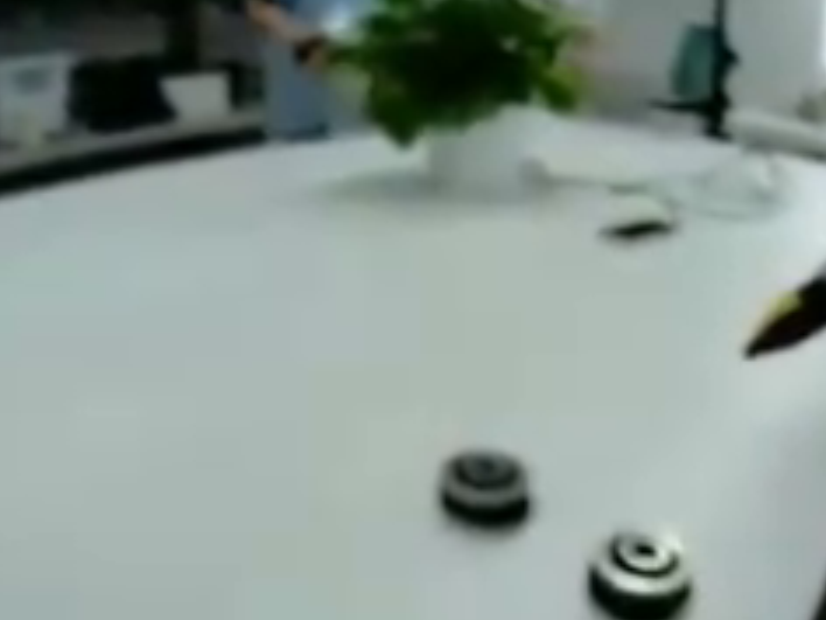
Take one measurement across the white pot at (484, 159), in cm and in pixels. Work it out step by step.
Actual span: about 14.1 cm
Edges: (428, 154), (530, 154)
Span in the image = 530 - 428 = 102 px
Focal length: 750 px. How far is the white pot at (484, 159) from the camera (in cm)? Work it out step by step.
Distance from the camera = focal length * actual span / span in the image = 750 * 14.1 / 102 = 103.7 cm
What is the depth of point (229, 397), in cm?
44.1
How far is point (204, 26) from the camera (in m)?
2.79
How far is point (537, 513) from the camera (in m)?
0.34
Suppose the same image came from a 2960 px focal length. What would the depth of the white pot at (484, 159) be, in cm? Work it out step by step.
Distance from the camera = focal length * actual span / span in the image = 2960 * 14.1 / 102 = 409.2 cm
